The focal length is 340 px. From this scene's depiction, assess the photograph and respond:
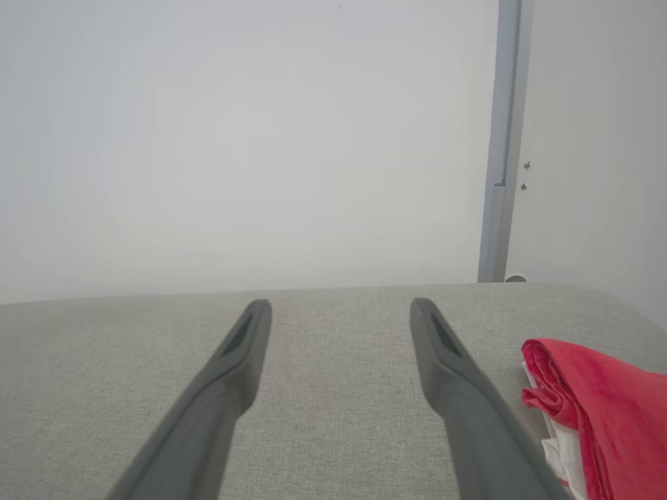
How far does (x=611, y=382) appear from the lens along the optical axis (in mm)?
228

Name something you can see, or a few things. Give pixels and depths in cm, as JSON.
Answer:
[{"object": "bunched jersey", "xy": [654, 424], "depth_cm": 20.6}]

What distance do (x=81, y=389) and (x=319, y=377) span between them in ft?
0.817

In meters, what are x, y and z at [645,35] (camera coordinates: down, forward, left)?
(-0.344, 0.518, -0.498)

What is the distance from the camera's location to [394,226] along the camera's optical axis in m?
0.666

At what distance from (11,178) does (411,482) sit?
0.865 metres

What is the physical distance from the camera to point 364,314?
445mm

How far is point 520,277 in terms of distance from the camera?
68.1 centimetres

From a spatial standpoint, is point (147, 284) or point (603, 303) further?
point (147, 284)

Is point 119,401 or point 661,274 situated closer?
point 119,401

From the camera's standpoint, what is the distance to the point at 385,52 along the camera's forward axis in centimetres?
55.9

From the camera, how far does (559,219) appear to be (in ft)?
2.074

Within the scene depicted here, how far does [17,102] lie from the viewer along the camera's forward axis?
1.972 feet

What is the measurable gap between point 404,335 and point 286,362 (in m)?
0.137

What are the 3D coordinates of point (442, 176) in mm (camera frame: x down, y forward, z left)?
(-135, 628, -201)

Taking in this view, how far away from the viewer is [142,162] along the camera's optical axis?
0.632 m

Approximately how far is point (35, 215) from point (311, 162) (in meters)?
0.579

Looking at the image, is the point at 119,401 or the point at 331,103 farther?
the point at 331,103
